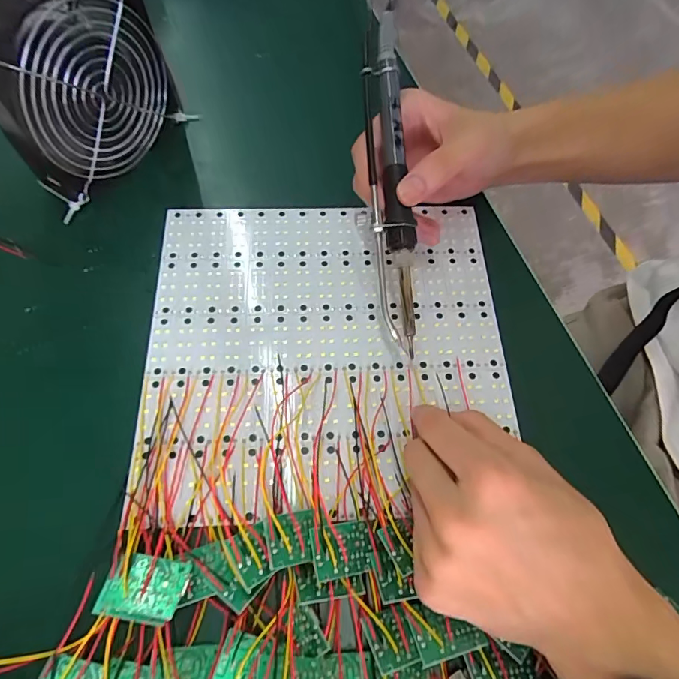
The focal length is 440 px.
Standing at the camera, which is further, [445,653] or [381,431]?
[381,431]

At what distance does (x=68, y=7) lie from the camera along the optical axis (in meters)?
0.27

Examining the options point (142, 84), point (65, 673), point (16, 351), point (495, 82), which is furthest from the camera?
point (495, 82)

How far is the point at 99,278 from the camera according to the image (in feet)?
1.03

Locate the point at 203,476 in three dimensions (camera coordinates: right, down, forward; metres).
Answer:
(-0.080, 0.080, 0.255)

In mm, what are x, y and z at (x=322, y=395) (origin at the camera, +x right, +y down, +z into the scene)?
(-11, 36, 284)

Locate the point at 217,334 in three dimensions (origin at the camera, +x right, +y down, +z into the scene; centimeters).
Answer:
(-8.3, -0.3, 29.8)

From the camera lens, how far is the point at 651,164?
36.6cm

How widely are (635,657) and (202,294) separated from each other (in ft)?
0.99

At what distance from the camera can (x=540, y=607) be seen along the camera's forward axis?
0.18 metres

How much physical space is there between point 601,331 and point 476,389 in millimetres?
311

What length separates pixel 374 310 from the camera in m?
0.31

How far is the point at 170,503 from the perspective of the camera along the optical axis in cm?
25.0

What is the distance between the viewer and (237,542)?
219 mm

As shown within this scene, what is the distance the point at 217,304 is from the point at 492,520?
220 mm

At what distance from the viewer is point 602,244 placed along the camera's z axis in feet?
4.27

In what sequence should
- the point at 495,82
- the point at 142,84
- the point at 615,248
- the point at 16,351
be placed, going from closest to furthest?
the point at 16,351, the point at 142,84, the point at 615,248, the point at 495,82

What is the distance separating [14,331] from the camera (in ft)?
0.96

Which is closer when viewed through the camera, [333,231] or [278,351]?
[278,351]

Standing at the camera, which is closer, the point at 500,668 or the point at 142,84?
the point at 500,668

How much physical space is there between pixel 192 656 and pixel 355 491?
0.12 metres

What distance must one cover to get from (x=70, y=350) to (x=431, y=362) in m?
0.24

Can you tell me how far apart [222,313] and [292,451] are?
10.9cm
